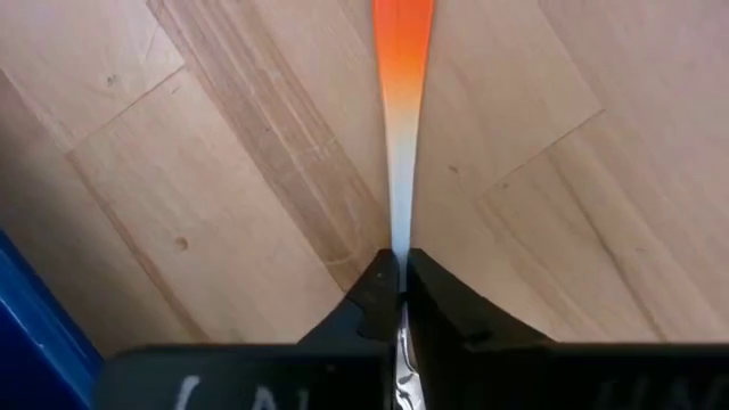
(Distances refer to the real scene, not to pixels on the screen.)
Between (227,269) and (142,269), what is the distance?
2.5cm

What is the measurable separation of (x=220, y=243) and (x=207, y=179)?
0.02m

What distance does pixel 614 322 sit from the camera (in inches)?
4.21

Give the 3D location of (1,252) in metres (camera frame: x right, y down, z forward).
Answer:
(-0.091, 0.011, 0.091)

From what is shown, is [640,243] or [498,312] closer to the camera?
[498,312]

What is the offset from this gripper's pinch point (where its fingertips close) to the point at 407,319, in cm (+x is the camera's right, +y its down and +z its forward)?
(0.1, 1.1, -1.0)

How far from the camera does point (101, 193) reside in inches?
4.21

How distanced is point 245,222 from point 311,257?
0.071 ft

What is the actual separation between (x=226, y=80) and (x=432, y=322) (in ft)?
0.28

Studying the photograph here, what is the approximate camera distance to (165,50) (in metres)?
0.10

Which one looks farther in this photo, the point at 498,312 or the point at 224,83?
the point at 224,83

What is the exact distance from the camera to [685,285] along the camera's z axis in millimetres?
106

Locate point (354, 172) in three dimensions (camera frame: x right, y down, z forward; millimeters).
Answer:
(-4, -10, 105)

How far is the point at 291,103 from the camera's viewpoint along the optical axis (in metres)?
0.10

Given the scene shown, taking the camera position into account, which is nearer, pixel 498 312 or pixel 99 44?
pixel 498 312

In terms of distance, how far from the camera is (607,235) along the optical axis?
10.5 centimetres

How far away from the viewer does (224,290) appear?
0.11 m

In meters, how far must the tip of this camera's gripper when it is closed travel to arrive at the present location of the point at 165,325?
0.07

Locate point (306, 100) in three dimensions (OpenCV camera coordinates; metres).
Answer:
(-0.017, -0.030, 0.104)

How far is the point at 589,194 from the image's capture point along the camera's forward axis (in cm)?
10.4

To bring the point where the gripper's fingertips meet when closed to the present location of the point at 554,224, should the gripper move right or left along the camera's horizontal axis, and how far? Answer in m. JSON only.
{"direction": "right", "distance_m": 0.043}

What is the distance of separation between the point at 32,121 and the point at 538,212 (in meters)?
0.15

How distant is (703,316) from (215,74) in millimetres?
156

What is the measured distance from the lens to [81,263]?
4.29 inches

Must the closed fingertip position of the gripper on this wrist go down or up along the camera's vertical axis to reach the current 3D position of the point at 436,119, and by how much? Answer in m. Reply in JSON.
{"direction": "up", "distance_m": 0.044}
